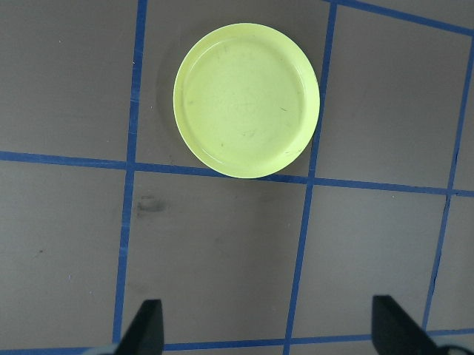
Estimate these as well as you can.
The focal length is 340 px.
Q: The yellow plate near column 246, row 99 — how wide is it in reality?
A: For the yellow plate near column 246, row 99, the width is 18.5 centimeters.
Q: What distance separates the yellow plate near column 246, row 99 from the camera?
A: Looking through the camera, the yellow plate near column 246, row 99 is about 43.0 centimeters away.
